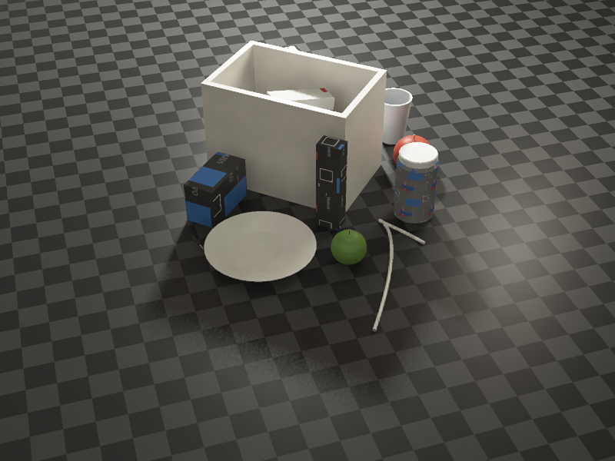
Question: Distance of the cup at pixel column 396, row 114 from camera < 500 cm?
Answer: Yep

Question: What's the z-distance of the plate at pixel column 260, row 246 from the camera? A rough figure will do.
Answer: 169 cm

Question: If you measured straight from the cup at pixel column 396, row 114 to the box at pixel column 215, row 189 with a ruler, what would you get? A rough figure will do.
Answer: 45 cm

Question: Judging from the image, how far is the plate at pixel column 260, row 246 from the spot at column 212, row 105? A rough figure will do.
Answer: 29 cm

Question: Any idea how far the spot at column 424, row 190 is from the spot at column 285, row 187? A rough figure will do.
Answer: 28 cm

